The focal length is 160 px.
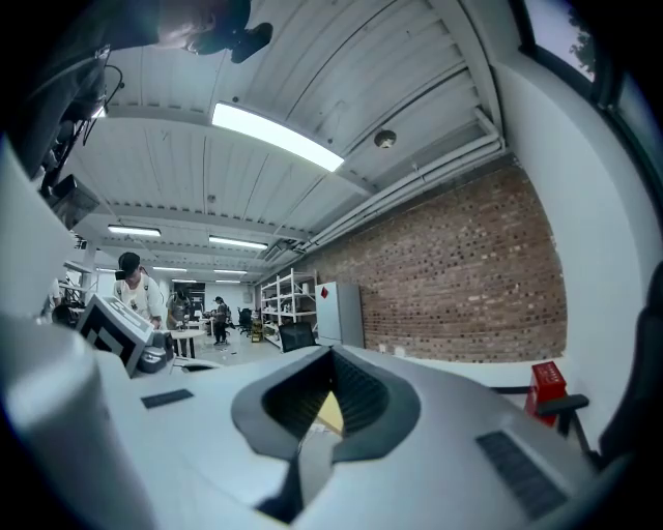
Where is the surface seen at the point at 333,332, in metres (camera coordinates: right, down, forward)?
(-0.024, 0.920, 2.138)

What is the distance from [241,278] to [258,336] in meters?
2.020

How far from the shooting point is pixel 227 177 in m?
1.631

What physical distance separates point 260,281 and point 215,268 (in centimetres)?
160.6

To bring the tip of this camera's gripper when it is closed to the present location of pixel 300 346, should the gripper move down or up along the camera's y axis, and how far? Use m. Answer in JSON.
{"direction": "down", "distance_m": 0.946}

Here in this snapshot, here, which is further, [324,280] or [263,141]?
[324,280]

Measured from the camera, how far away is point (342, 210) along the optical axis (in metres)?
2.796

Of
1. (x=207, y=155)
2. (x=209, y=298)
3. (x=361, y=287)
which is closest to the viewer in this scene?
(x=207, y=155)

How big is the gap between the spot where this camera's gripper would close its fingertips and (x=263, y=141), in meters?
1.672

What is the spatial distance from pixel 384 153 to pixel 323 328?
2520 millimetres

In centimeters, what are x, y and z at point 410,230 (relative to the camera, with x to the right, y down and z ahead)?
(102.1, -51.2, 195.4)

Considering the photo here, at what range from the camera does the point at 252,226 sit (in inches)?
107.16

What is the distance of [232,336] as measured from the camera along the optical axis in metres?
4.827

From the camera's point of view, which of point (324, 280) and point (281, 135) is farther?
point (324, 280)

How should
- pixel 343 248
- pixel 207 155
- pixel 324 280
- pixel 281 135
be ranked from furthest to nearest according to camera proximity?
pixel 324 280 > pixel 343 248 > pixel 207 155 > pixel 281 135

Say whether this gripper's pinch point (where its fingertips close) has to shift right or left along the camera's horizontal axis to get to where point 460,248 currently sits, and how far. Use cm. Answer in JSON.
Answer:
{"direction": "right", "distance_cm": 140.9}

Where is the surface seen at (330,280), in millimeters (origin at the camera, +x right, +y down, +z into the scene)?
(-77, 239, 3180)

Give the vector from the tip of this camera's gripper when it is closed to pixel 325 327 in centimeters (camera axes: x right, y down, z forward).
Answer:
(-12.7, 83.4, 214.7)

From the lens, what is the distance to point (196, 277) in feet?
14.394

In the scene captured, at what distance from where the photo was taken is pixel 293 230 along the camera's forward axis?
128.96 inches

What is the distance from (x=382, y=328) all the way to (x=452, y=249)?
1.422 meters

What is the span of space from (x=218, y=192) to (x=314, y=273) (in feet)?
7.914

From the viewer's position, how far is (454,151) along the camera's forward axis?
111.2 centimetres

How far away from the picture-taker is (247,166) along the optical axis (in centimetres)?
154.3

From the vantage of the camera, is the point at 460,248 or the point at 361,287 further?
the point at 361,287

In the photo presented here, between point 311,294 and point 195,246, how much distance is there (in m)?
3.404

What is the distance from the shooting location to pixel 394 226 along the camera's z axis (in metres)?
2.148
